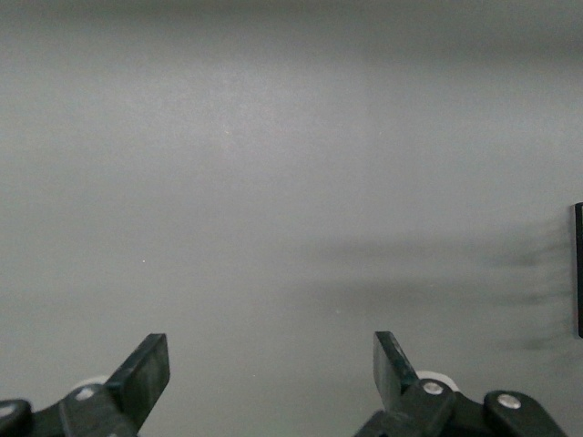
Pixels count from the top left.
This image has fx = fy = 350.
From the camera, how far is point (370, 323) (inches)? Roughly 22.8 in from the viewpoint.
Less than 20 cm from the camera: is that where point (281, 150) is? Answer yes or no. no
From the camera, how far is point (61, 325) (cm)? Around 59.7 cm.
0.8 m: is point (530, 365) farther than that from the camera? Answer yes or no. no
